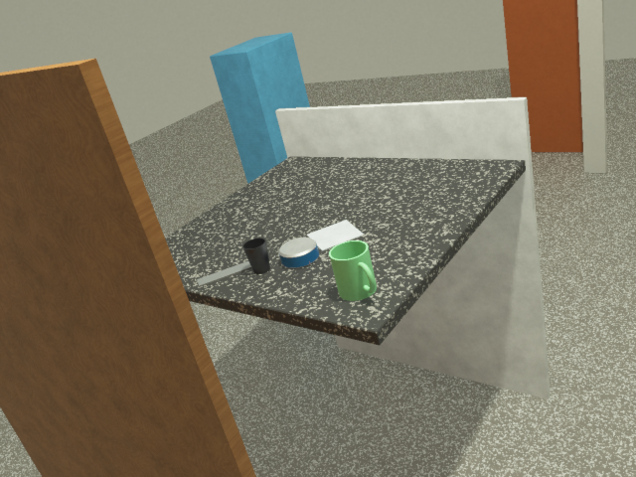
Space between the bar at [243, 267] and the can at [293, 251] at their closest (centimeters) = 6.2
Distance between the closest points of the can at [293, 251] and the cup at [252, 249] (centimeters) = 2.3
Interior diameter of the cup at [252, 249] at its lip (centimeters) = 4.7
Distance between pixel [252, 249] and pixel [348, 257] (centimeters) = 22.3
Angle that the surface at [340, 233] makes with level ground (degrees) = 0
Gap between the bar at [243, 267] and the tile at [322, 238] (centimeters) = 14.4
